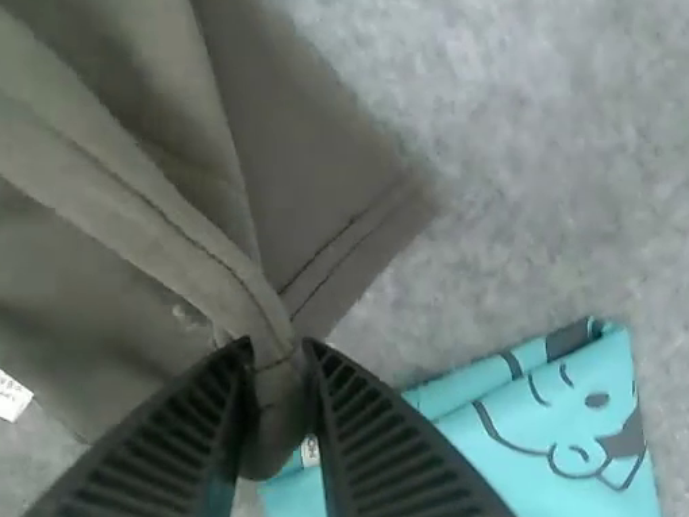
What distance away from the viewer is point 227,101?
205 millimetres

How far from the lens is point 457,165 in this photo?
241mm

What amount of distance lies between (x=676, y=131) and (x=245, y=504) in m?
0.242

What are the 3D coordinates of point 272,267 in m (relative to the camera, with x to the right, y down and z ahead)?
(-0.027, 0.003, 0.224)

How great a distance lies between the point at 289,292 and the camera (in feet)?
0.741

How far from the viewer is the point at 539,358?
0.263m

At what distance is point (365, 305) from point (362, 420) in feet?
0.480

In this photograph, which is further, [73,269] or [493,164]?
[493,164]

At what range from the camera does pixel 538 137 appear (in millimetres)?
244

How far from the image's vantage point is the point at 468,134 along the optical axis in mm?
238

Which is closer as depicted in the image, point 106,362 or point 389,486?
point 389,486

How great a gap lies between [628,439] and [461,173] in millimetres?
141

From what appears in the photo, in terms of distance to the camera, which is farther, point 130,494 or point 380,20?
point 380,20

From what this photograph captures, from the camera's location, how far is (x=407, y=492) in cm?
8.9

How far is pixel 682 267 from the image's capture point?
27.5 centimetres

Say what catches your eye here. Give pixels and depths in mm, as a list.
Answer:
- teal shirt (519, 454): 265 mm

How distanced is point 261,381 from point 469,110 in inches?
6.07

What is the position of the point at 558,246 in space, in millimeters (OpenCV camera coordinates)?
(90, -5, 260)
